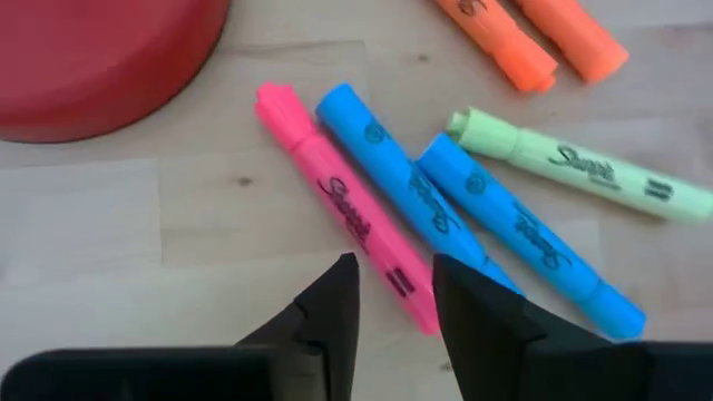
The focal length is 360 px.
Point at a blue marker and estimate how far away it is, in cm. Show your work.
Location: (457, 173)
Edge pixels: (520, 255), (546, 226)
Size in pixels = √((546 − 520)² + (255 − 226)²) = 39 px
Real size ≈ 1.7 cm
Distance = focal length × real size / size in pixels = 360 × 1.7 / 39 = 15.7 cm
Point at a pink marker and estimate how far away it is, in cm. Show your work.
Location: (348, 199)
Edge pixels: (337, 219), (369, 194)
Size in pixels = √((369 − 337)² + (219 − 194)²) = 41 px
Real size ≈ 1.7 cm
Distance = focal length × real size / size in pixels = 360 × 1.7 / 41 = 14.9 cm
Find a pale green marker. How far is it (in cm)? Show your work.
Location: (650, 191)
Edge pixels: (574, 185), (587, 149)
Size in pixels = √((587 − 574)² + (185 − 149)²) = 38 px
Real size ≈ 1.7 cm
Distance = focal length × real size / size in pixels = 360 × 1.7 / 38 = 16.1 cm
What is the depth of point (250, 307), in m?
0.15
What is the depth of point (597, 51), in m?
0.17
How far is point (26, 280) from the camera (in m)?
0.14
